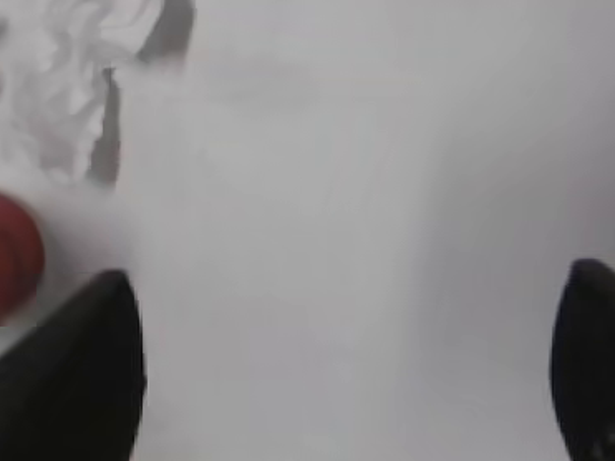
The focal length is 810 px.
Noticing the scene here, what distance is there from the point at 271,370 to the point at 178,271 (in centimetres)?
5.5

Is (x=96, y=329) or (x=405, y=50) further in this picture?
(x=405, y=50)

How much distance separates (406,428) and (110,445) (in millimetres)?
241

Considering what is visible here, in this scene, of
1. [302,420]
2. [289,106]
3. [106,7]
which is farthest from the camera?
[302,420]

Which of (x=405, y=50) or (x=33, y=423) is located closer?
(x=33, y=423)

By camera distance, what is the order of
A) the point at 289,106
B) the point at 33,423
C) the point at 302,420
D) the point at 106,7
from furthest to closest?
the point at 302,420 > the point at 289,106 > the point at 106,7 > the point at 33,423

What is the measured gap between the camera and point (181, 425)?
1.140 feet

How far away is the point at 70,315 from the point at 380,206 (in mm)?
221

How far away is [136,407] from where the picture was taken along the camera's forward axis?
0.404 ft

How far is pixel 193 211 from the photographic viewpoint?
32.6cm

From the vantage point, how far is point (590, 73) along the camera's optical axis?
298mm

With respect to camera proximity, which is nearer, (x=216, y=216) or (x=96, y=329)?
(x=96, y=329)

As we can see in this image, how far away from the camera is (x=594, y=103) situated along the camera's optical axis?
0.301m

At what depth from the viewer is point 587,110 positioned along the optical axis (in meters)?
0.302

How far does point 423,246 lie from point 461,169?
1.33 inches

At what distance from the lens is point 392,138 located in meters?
0.311

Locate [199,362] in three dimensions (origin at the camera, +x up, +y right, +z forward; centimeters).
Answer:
(-5.3, -4.3, 34.0)

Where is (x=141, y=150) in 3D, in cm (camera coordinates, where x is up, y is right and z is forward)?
(3.2, -6.5, 32.1)

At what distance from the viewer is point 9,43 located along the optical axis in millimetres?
316

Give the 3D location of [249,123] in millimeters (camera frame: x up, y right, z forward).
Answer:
(42, -23, 315)

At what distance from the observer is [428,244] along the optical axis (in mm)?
320

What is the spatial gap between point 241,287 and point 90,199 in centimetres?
6.9

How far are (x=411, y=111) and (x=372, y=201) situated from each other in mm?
38
